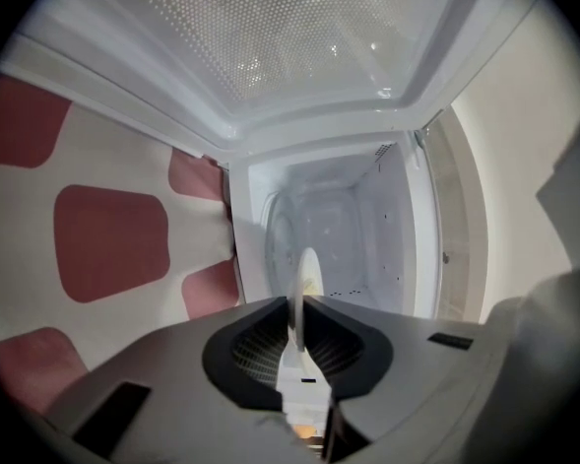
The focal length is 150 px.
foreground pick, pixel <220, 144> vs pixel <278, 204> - Pixel <220, 144>.
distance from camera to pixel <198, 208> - 13.6 cm.
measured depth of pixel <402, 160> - 12.7 cm.
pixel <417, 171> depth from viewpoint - 12.3 cm.
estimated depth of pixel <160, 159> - 9.1 cm.
